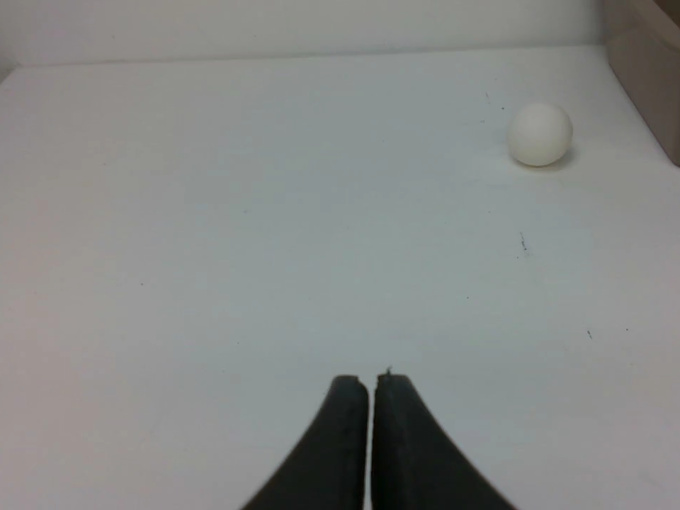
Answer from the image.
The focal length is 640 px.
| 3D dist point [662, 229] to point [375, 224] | 16 cm. |
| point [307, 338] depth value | 31 cm. |
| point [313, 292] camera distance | 34 cm. |
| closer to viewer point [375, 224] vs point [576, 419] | Point [576, 419]. |
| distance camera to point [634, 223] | 37 cm. |
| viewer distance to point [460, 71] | 52 cm. |
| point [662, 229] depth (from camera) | 36 cm. |
